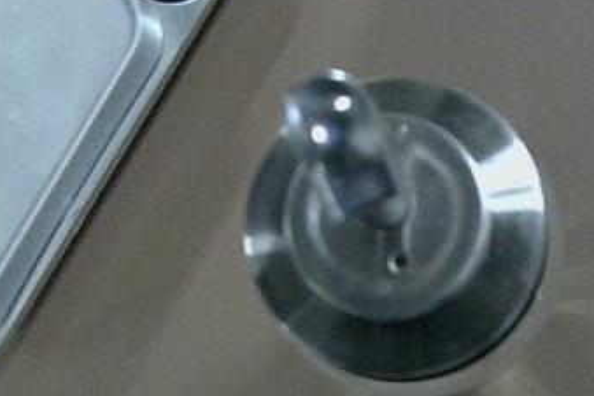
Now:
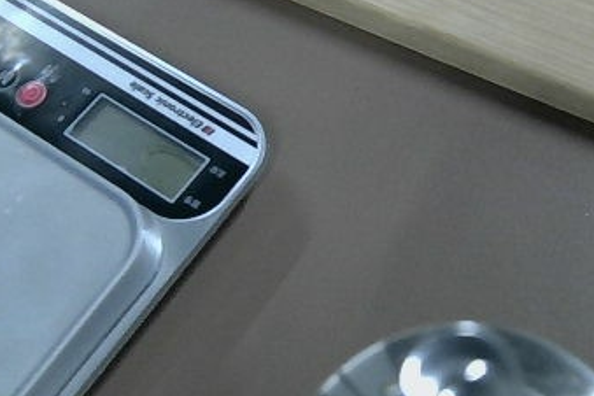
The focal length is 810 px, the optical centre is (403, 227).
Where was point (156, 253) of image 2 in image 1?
[157, 37]
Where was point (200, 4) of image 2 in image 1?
out of view
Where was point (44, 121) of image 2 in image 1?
out of view
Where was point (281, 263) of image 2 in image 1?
[275, 38]
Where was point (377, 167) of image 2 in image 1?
out of view
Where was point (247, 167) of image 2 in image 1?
out of view
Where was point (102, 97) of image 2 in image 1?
out of view
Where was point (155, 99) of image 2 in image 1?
out of view
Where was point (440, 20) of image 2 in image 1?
out of view
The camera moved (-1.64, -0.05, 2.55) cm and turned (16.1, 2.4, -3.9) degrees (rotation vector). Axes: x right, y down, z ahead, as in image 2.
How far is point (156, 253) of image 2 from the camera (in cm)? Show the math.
Same point in image 1: (157, 37)
Lens distortion: small
Corrected for the turn = (157, 37) rotated by (-16.1, -2.4, 3.9) degrees = (132, 250)
Disparity in x = 132 - 156 = -24 px
Pixels from centre = 132 - 403 = -271 px
Depth = (focal length * move right - pixels from centre * move ahead) / disparity = (810 * (-1.64) - (-271) * 2.55) / (-24) = (-1328.4 - (-691.05)) / (-24) = -637.35 / (-24) = 26.6 cm
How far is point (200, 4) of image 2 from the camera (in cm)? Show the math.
Same point in image 1: out of view, so can't triangulate
Depth by eye: about 34.8 cm
